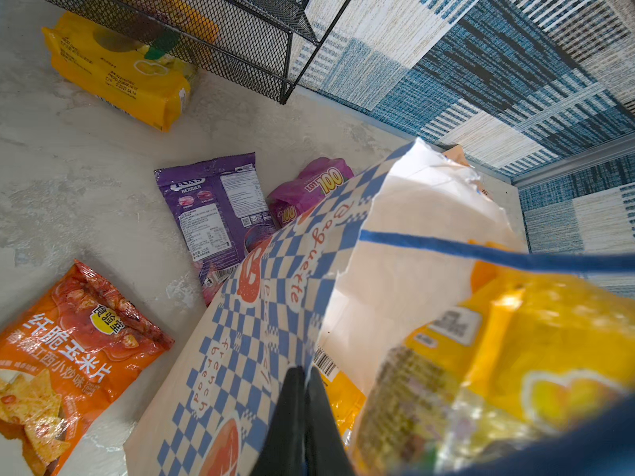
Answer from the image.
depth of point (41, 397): 22 centimetres
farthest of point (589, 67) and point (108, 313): point (589, 67)
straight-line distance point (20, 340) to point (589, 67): 88 centimetres
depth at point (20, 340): 22 centimetres
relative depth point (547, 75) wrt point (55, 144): 22 centimetres
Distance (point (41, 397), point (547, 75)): 84 centimetres
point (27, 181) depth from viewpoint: 27 centimetres
